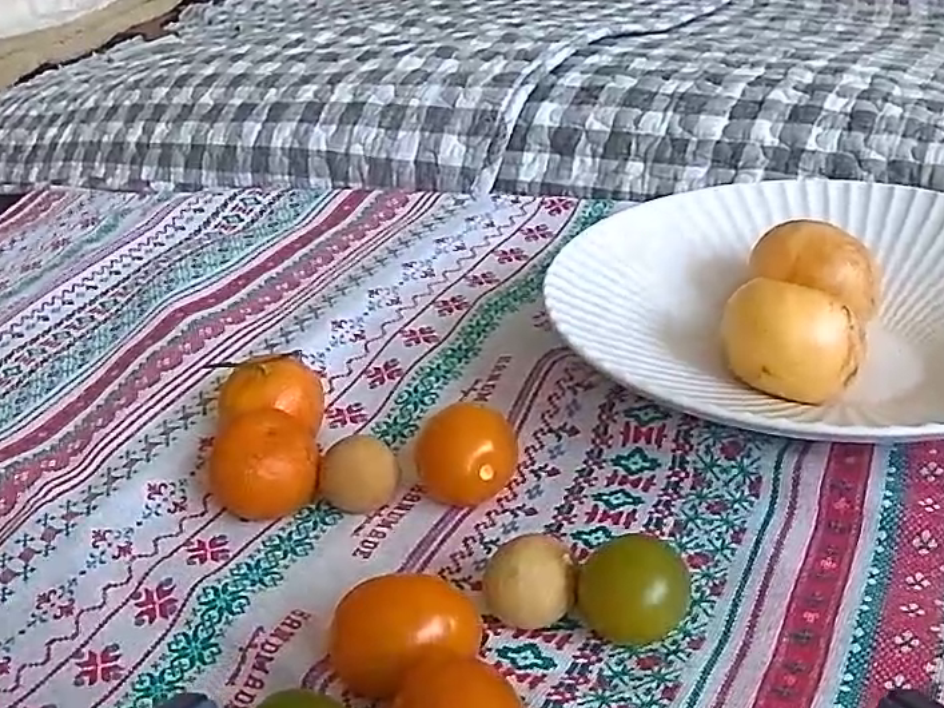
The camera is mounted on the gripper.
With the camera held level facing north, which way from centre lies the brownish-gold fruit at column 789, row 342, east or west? east
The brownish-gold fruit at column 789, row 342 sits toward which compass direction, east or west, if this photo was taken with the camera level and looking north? east
